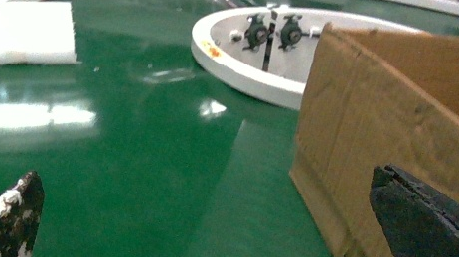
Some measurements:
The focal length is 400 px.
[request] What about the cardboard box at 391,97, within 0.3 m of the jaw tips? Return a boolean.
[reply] true
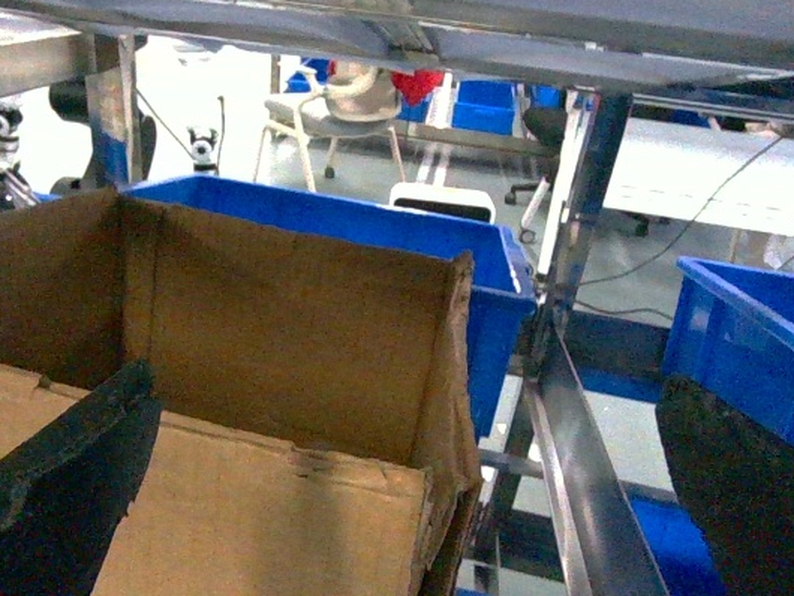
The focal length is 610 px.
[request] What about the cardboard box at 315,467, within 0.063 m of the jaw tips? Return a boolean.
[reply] false
